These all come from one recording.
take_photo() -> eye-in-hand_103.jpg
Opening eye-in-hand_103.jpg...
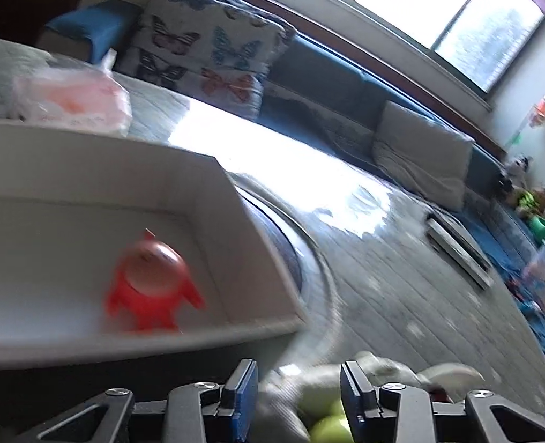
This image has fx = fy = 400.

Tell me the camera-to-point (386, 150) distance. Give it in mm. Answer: 2026 millimeters
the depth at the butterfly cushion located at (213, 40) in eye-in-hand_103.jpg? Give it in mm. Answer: 1531 millimeters
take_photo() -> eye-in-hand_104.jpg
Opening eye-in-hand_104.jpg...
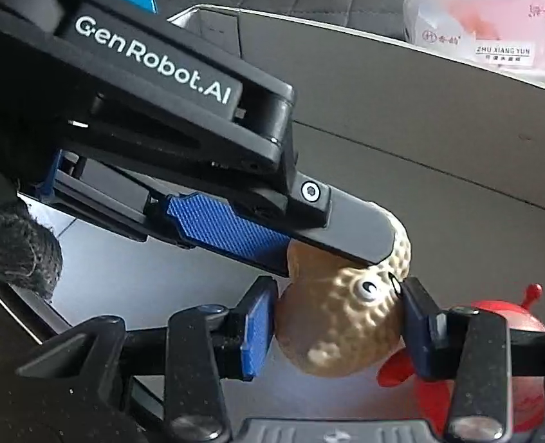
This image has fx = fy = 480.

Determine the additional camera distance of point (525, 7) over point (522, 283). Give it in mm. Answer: 65 millimeters
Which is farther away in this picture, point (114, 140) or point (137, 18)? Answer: point (114, 140)
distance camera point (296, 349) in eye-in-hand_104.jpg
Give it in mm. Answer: 128 millimeters
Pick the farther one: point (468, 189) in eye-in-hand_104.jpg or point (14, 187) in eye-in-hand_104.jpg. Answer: point (468, 189) in eye-in-hand_104.jpg
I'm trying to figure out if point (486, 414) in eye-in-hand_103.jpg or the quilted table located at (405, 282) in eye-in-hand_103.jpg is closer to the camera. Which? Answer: point (486, 414) in eye-in-hand_103.jpg
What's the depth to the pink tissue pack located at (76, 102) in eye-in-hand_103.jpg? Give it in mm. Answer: 360 millimeters
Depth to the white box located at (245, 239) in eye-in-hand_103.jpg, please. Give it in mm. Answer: 287 millimeters
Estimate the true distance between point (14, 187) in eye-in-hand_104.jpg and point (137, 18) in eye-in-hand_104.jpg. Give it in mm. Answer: 62 millimeters
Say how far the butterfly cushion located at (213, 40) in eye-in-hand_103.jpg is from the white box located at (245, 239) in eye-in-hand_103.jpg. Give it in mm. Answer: 1477 millimeters
